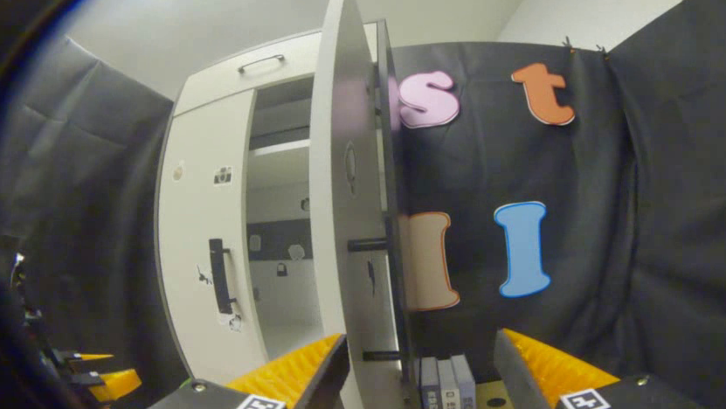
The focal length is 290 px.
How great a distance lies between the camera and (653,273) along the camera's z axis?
0.472m

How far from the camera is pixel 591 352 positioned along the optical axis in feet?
2.020

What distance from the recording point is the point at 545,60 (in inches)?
29.11

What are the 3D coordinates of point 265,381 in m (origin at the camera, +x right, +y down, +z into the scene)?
(-0.047, 0.083, 0.093)

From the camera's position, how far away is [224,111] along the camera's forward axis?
1.739ft

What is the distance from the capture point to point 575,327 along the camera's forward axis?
2.085 feet

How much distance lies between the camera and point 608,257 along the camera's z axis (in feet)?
1.996

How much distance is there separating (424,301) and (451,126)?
1.953 ft

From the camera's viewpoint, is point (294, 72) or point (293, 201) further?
point (293, 201)

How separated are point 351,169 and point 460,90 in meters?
0.745

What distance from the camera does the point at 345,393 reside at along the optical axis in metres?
0.167

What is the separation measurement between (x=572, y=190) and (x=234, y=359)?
1.011 m

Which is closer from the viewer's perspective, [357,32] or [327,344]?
[327,344]

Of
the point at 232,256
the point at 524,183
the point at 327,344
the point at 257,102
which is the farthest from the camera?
the point at 524,183

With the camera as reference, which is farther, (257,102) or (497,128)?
(497,128)

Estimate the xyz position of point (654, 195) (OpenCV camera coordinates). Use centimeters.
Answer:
(85.6, -5.3, 49.9)

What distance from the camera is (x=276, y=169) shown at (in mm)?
606

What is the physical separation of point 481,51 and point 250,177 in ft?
2.964

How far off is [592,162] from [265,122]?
0.974m

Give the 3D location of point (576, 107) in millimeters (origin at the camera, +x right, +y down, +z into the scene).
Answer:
(677, -385, 683)

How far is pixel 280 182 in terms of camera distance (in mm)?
756

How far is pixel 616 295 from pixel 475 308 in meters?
0.498

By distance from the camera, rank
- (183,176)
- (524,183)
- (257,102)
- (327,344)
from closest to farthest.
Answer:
(327,344) → (183,176) → (257,102) → (524,183)
